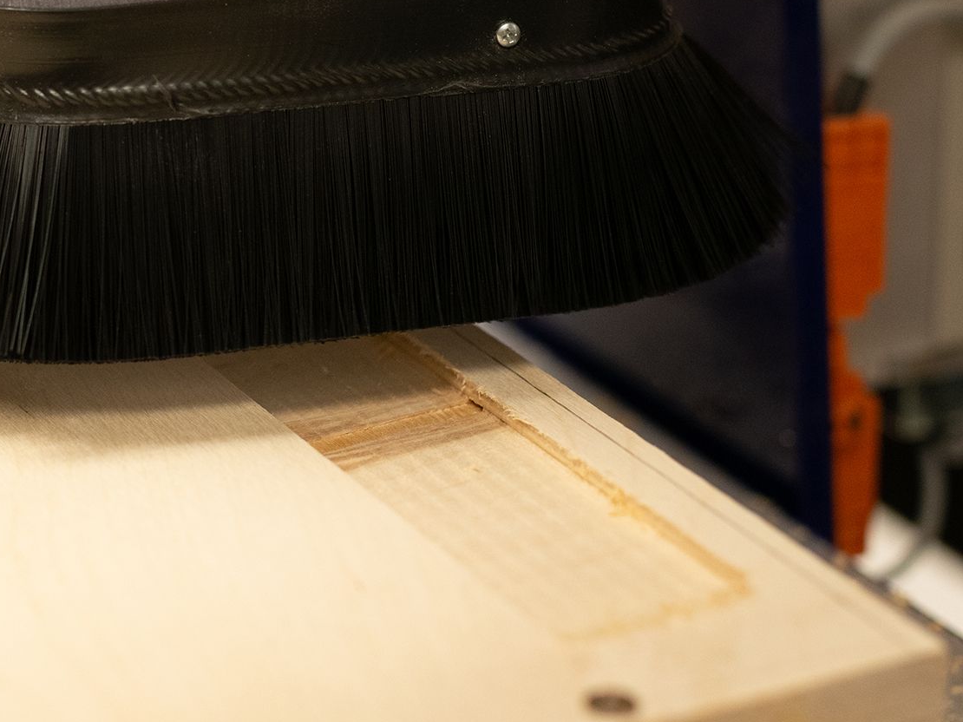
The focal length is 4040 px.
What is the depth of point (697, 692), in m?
0.724
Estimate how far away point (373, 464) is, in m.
0.811
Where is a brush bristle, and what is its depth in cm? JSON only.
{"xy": [244, 208], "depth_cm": 81.8}
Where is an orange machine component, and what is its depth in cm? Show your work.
Position in the image: (850, 299)
Edges: (850, 549), (855, 113)
Span in pixels = sqrt((855 - 850)^2 + (549 - 113)^2) = 436 px
True span ≈ 10.9 cm
Distance from the camera = focal length * true span / span in pixels = 4040 * 10.9 / 436 = 101.0 cm
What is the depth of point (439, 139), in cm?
82.6
